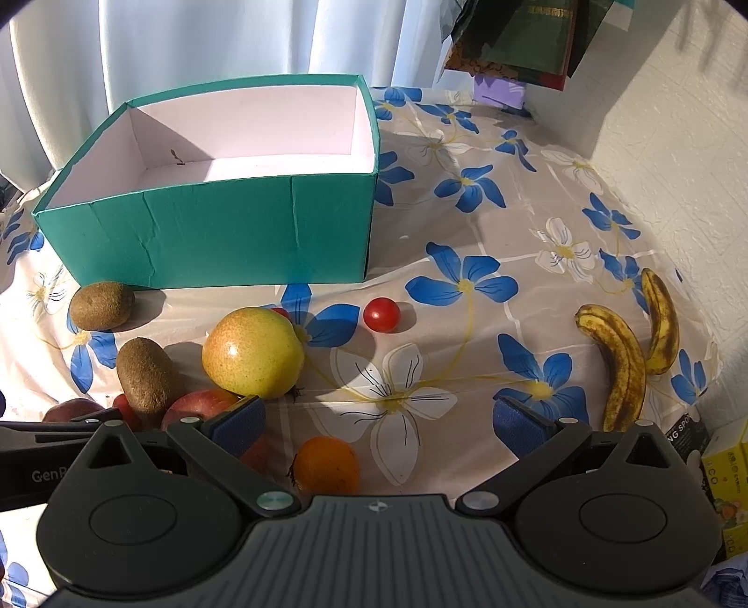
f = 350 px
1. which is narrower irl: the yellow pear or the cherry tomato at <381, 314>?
The cherry tomato.
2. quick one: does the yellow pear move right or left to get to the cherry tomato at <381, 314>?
Right.
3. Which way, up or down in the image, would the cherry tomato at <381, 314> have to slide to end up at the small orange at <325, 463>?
Down.
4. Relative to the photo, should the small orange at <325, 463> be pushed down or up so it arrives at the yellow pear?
Up.
